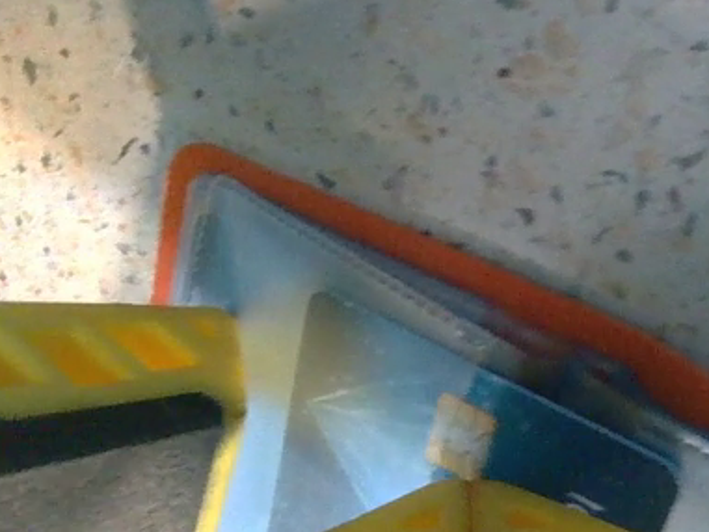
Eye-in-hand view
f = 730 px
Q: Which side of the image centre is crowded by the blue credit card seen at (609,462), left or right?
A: right
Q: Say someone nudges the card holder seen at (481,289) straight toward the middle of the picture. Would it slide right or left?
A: left
